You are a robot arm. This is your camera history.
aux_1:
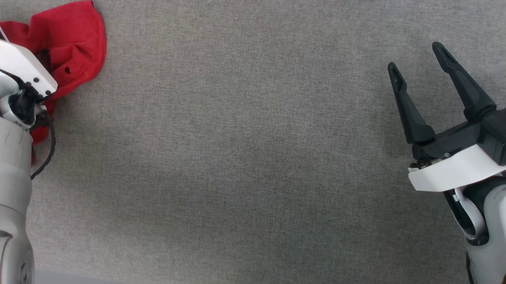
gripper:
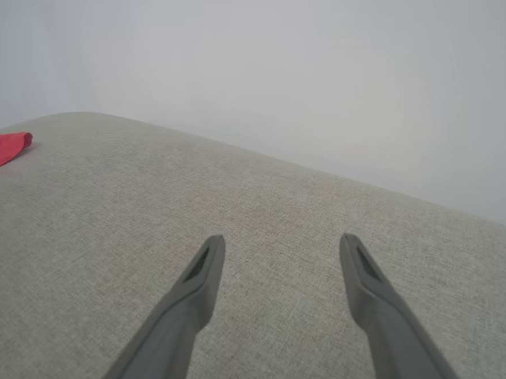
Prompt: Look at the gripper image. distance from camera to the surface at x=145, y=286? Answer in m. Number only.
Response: 0.186

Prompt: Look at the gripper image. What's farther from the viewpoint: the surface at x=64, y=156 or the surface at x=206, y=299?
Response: surface at x=64, y=156

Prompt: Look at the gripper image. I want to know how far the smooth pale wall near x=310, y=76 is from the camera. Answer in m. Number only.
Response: 0.402

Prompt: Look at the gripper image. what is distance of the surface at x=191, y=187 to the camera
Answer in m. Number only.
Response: 0.282

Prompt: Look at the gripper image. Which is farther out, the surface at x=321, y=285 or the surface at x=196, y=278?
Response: surface at x=321, y=285

